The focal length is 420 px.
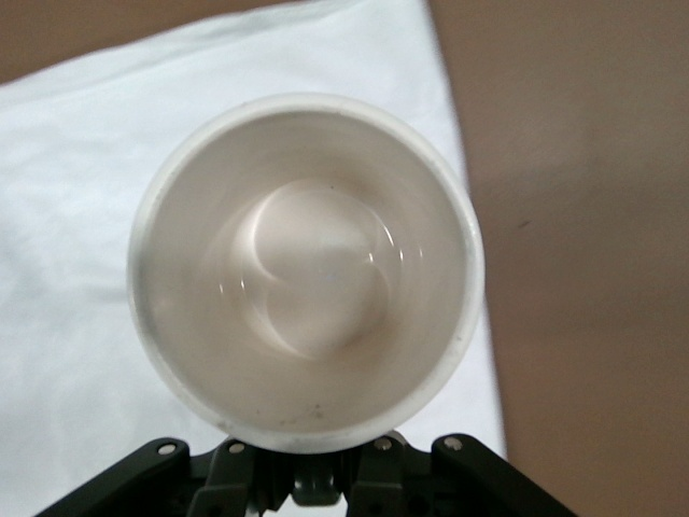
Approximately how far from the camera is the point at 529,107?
12.57 inches

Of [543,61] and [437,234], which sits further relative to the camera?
[543,61]

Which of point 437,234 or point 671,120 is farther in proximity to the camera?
point 671,120

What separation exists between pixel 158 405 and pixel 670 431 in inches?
16.69

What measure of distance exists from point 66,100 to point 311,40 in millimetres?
217

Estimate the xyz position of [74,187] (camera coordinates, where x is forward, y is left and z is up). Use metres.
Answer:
(0.358, 0.236, 0.063)

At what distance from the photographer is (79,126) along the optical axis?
35.3cm

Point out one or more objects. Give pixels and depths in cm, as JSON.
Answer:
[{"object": "cloth", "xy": [65, 215], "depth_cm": 36.0}, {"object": "empty mug", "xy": [306, 268], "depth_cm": 18.4}]

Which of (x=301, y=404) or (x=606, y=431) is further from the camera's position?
(x=606, y=431)

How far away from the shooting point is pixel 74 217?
35.9 cm

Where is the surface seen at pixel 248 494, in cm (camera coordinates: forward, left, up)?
(9.1, 2.2, -5.2)

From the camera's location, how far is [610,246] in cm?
32.3

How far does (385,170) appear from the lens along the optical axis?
0.458ft

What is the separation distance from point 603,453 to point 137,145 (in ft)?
1.530

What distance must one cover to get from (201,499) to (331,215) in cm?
11.9

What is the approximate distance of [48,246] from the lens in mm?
363

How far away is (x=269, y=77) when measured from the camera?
1.092ft

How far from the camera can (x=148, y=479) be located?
0.333ft
